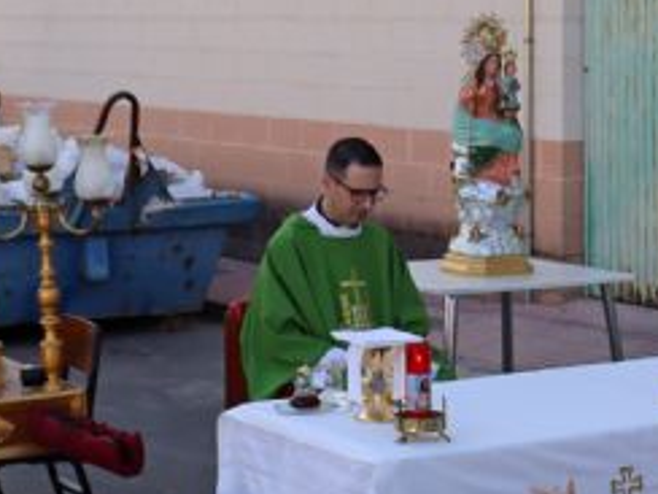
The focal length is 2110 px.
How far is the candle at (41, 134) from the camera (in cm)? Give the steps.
Edge pixels: (46, 107), (33, 171)
Physical span ≈ 25.8 cm
Apparent span = √((46 - 33)² + (171 - 107)²) = 65 px
Depth = focal length × physical span / apparent span = 2110 × 25.8 / 65 = 837.5 cm
